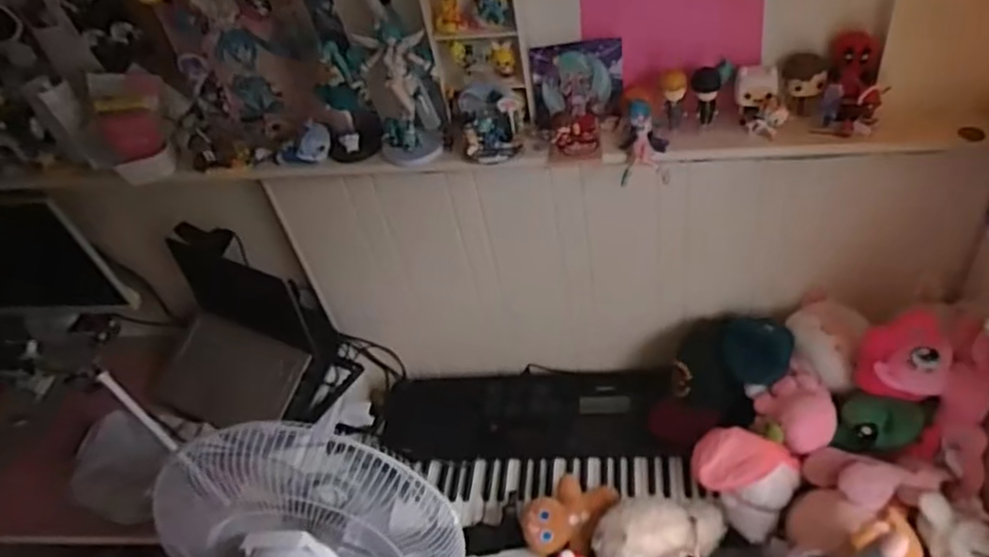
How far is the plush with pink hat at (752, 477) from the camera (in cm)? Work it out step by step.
Opposite edges: (696, 443), (778, 521)
Real size ~ 20.1 cm
Size in pixels = sqrt((778 - 696)**2 + (521 - 443)**2) = 113 px
Focal length ~ 690 px
Distance from the camera = focal length * real size / size in pixels = 690 * 20.1 / 113 = 122.7 cm
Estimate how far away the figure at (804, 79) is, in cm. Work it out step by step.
Opposite edges: (804, 51), (804, 114)
Real size ~ 9.6 cm
Size in pixels = 114 - 51 = 63 px
Distance from the camera = focal length * real size / size in pixels = 690 * 9.6 / 63 = 105.1 cm
